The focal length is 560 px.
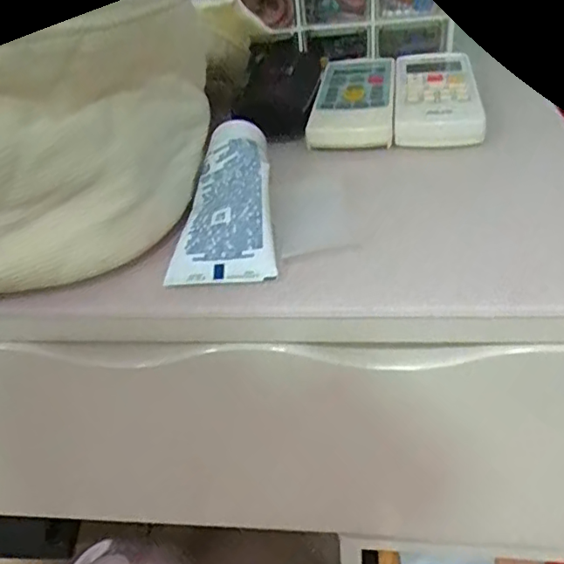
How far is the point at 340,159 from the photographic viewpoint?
0.34 meters

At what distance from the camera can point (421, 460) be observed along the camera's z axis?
1.043 ft

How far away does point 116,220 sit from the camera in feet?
0.86

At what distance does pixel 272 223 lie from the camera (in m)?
0.28

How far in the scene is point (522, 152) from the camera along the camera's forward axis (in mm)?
332

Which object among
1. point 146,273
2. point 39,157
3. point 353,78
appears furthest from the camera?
point 353,78

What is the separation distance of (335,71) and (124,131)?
0.736 ft

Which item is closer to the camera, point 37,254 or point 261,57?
point 37,254

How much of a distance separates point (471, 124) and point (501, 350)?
15.4 cm

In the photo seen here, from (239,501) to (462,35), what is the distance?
38.1 cm

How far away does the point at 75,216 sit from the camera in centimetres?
25.0

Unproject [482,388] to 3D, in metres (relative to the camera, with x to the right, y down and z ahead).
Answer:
(0.096, 0.051, 0.268)

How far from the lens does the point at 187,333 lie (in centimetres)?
25.6

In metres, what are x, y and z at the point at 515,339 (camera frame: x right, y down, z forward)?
(0.103, 0.025, 0.245)

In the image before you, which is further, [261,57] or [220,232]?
[261,57]

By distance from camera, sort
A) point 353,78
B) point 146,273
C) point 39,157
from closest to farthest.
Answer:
point 39,157 < point 146,273 < point 353,78

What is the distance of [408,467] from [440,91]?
24.2 centimetres

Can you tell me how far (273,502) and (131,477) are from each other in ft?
0.30

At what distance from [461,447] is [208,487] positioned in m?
0.16

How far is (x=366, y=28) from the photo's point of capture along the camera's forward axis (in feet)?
1.46

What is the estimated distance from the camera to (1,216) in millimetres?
241

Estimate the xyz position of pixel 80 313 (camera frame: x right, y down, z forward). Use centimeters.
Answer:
(-9.3, 1.5, 25.9)

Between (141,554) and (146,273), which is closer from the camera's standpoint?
(146,273)
